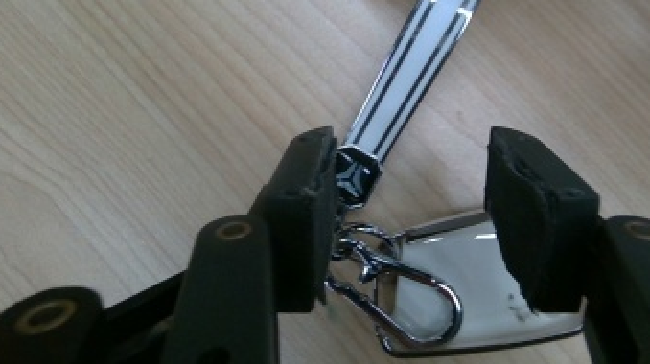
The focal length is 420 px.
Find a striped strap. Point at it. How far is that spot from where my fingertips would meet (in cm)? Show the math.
Where the fingertips would meet: pixel (411, 162), depth ≈ 11.2 cm
Striped strap: pixel (424, 52), depth ≈ 12.6 cm
Ahead = object depth - fingertip depth = 12.6 - 11.2 = 1.4 cm
Right of the fingertips ≈ 0.5 cm
Down from the fingertips ≈ -3.2 cm
Straight-line distance = √(ahead² + right² + down²) = √(1.4² + 0.5² + (-3.2)²) = 3.5 cm
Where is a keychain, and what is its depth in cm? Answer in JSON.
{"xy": [395, 273], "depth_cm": 12.6}
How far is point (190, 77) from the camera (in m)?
0.139
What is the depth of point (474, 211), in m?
0.132
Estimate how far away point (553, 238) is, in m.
0.072
